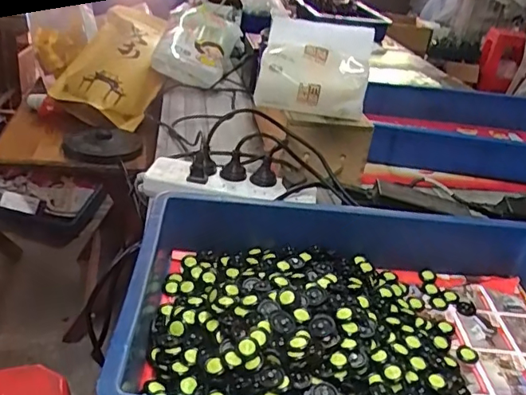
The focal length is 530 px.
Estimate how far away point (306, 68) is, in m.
0.72
